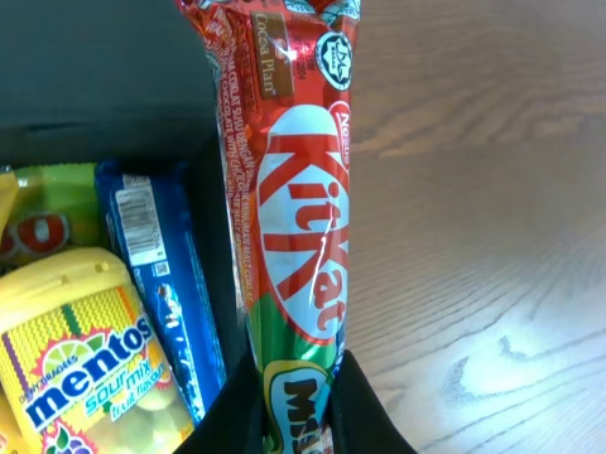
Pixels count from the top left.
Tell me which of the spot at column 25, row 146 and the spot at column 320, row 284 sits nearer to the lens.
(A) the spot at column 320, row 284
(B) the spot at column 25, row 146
(A) the spot at column 320, row 284
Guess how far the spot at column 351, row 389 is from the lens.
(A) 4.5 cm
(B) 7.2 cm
(B) 7.2 cm
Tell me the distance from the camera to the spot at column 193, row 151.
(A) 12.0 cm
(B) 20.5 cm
(B) 20.5 cm
